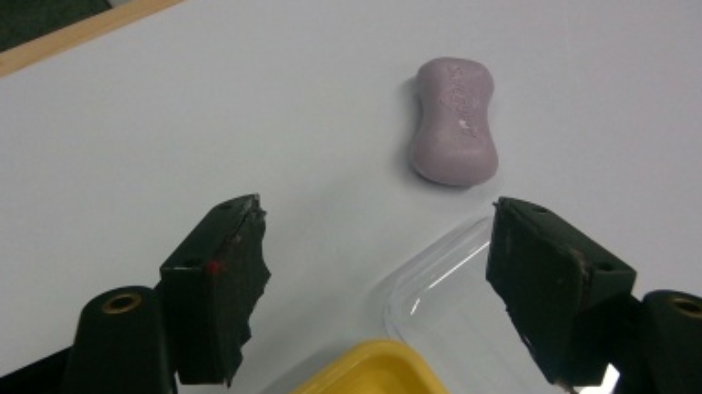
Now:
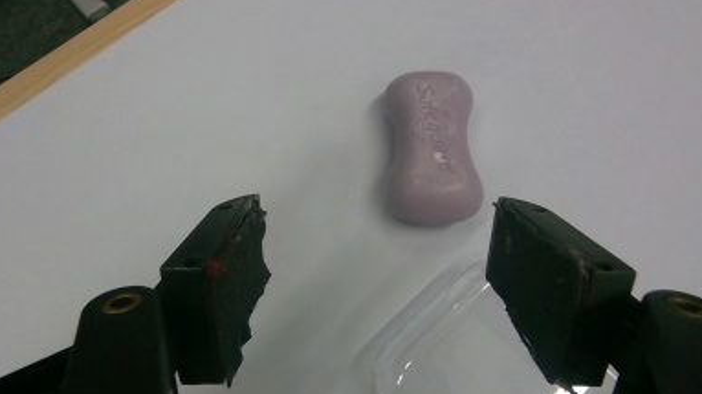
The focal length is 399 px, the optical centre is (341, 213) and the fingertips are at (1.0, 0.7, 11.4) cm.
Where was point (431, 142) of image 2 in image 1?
[457, 111]
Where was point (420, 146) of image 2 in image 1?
[447, 113]
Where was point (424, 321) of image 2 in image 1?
[436, 267]
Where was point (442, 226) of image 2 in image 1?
[460, 187]
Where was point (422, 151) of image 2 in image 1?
[449, 117]
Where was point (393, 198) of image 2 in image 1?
[418, 155]
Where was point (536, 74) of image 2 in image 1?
[548, 78]
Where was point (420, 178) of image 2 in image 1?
[445, 138]
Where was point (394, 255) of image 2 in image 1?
[414, 208]
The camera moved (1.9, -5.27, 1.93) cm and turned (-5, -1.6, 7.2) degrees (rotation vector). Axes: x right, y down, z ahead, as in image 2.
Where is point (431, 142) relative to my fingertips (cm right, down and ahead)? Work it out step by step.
In image 1: (457, 111)
Lens distortion: small
Corrected for the turn = (457, 111) rotated by (5, 1.6, -7.2) degrees = (456, 57)
Parallax in y = 57 - 142 = -85 px
Pixels from centre = 57 - 213 = -156 px
Depth = (focal length * move down - pixels from centre * move ahead) / parallax = (399 * (-5.27) - (-156) * 1.93) / (-85) = (-2102.73 - (-301.08)) / (-85) = -1801.65 / (-85) = 21.2 cm
Right of the camera = (x - centre x) * depth / focal length = (431 - 341) * 21.2 / 399 = 4.8 cm
Down from the camera = (y - centre y) * depth / focal length = (142 - 213) * 21.2 / 399 = -3.8 cm
From the fingertips = (right, down, depth) - fingertips = (4.8, -3.8, 21.2) - (1.0, 0.7, 11.4) = (3.8, -4.5, 9.8) cm
Between the fingers? no
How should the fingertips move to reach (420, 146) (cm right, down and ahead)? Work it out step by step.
In image 1: (447, 113)
Lens distortion: small
Corrected for the turn = (447, 113) rotated by (5, 1.6, -7.2) degrees = (446, 60)
Parallax in y = 60 - 146 = -86 px
Pixels from centre = 60 - 213 = -153 px
Depth = (focal length * move down - pixels from centre * move ahead) / parallax = (399 * (-5.27) - (-153) * 1.93) / (-86) = (-2102.73 - (-295.29)) / (-86) = -1807.44 / (-86) = 21.0 cm
Right of the camera = (x - centre x) * depth / focal length = (420 - 341) * 21.0 / 399 = 4.2 cm
Down from the camera = (y - centre y) * depth / focal length = (146 - 213) * 21.0 / 399 = -3.5 cm
From the fingertips = (right, down, depth) - fingertips = (4.2, -3.5, 21.0) - (1.0, 0.7, 11.4) = (3.2, -4.2, 9.6) cm
Between the fingers? no
